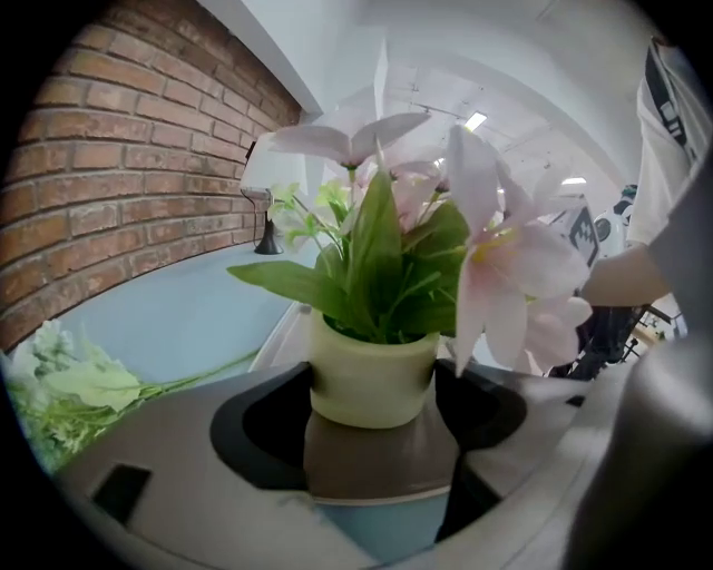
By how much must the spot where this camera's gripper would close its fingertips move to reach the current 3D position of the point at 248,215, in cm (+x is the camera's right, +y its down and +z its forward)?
(-45.7, -31.2, 44.2)

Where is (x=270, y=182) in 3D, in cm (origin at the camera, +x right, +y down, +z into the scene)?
(-24.4, -25.8, 36.2)

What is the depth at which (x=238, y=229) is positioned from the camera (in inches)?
20.49

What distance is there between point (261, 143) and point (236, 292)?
0.414 m

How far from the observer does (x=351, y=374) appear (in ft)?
0.244

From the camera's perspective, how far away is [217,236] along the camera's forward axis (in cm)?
43.3

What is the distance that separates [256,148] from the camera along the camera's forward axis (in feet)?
1.124

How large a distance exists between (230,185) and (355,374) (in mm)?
667

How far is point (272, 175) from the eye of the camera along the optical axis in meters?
0.361

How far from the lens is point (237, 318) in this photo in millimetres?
191

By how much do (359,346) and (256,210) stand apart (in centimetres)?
74.7

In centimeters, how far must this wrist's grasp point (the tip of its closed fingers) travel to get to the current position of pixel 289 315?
13.2

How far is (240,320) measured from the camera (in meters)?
0.190

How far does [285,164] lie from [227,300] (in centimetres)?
37.9

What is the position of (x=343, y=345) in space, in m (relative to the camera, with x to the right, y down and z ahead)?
(-0.010, 0.029, 0.073)

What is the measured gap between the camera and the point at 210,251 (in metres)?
0.413

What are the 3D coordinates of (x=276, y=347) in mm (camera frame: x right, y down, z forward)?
(-89, 67, 152)

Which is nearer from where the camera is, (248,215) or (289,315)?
(289,315)

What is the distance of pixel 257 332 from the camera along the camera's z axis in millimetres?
177

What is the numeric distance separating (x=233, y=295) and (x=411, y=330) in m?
0.291
